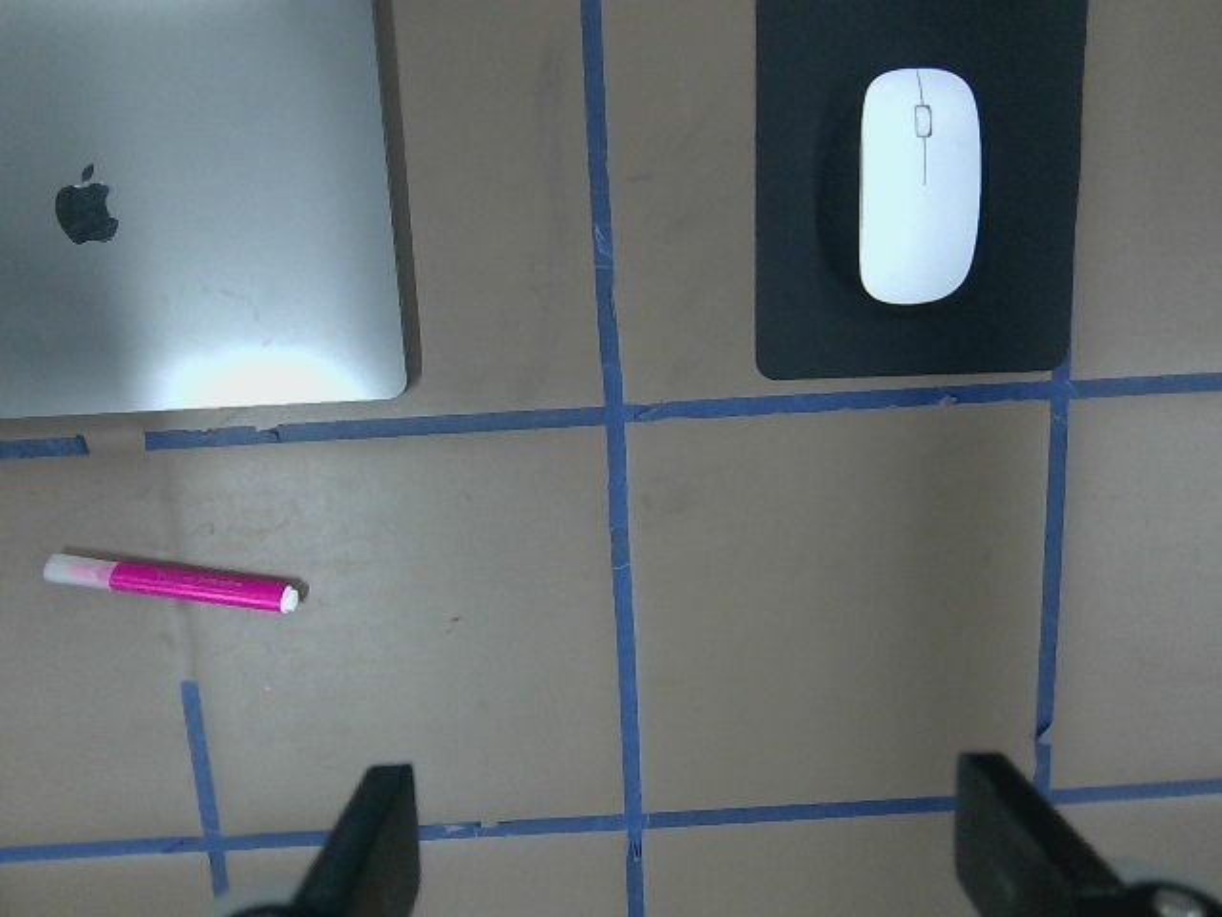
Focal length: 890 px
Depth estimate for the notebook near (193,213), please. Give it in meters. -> Close to 0.44 m.
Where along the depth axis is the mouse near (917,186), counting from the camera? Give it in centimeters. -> Approximately 42 cm.
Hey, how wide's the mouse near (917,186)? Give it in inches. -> That'd be about 2 in.
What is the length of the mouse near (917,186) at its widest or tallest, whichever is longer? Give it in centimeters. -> Maybe 11 cm.
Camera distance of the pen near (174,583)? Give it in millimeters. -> 467 mm or so.
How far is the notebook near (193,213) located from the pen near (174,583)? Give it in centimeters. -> Close to 19 cm.
